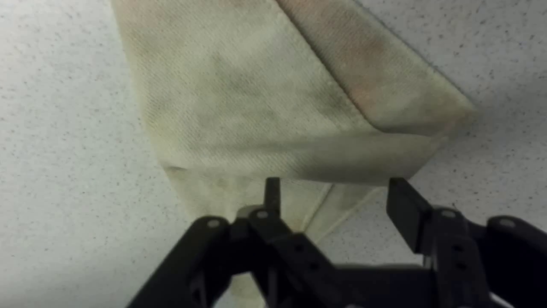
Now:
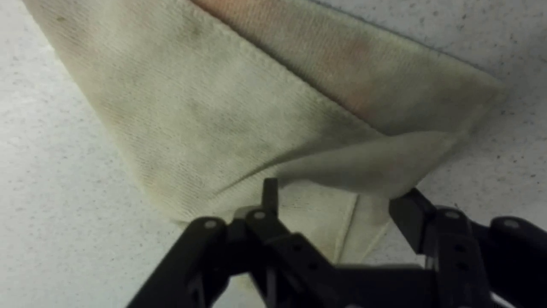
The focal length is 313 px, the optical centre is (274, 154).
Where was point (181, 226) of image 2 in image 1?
[168, 173]
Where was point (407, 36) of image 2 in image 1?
[415, 48]
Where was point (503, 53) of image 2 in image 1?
[481, 84]
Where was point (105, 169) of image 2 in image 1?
[108, 99]
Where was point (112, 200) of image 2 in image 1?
[103, 132]
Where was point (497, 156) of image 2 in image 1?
[454, 170]
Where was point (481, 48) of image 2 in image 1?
[466, 75]
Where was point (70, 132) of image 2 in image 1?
[84, 54]
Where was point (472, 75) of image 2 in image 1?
[454, 95]
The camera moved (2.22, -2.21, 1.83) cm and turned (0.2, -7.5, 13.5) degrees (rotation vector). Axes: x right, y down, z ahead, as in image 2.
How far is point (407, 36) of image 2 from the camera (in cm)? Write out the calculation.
Match in image 1: (415, 48)
Lens distortion: small
With the camera's turn undone = (415, 48) rotated by (-0.2, 7.5, -13.5) degrees = (436, 5)
Shift in y = 5 − 36 = -31 px
Pixels from centre = 5 − 154 = -149 px
Depth = (focal length × move down − pixels from centre × move ahead) ÷ shift = (313 × (-2.21) − (-149) × 1.83) ÷ (-31) = (-691.73 − (-272.67)) ÷ (-31) = -419.06 ÷ (-31) = 13.5 cm
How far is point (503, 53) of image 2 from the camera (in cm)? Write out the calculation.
Match in image 1: (481, 84)
Lens distortion: small
With the camera's turn undone = (481, 84) rotated by (-0.2, 7.5, -13.5) degrees = (520, 22)
Shift in y = 22 − 53 = -31 px
Pixels from centre = 22 − 154 = -132 px
Depth = (focal length × move down − pixels from centre × move ahead) ÷ shift = (313 × (-2.21) − (-132) × 1.83) ÷ (-31) = (-691.73 − (-241.56)) ÷ (-31) = -450.17 ÷ (-31) = 14.5 cm
